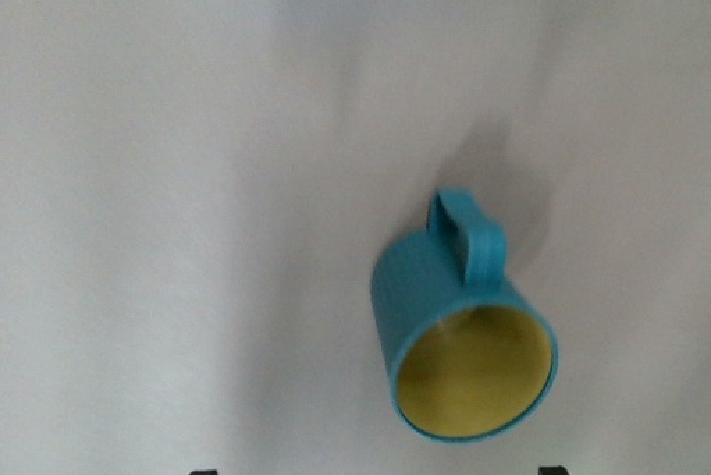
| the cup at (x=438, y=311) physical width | 3 in. |
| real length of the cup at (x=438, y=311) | 4 in. |
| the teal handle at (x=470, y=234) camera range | 9 in. |
